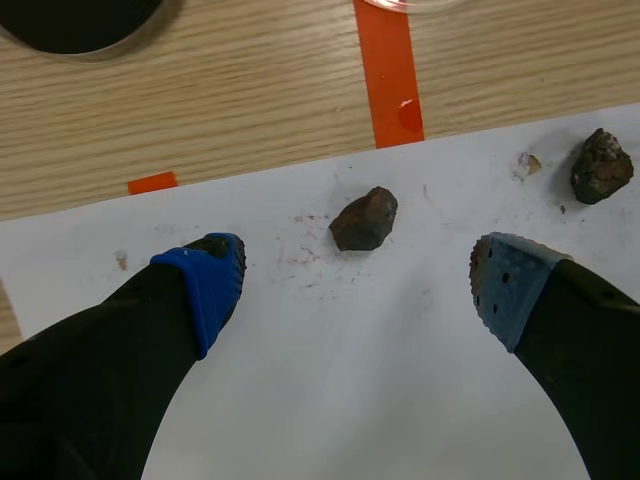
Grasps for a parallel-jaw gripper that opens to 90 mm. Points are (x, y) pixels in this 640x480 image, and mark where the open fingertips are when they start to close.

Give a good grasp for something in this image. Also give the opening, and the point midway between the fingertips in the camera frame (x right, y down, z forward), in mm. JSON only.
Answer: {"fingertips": [[330, 182], [396, 258]], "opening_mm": 41, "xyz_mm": [16, -10, 159]}

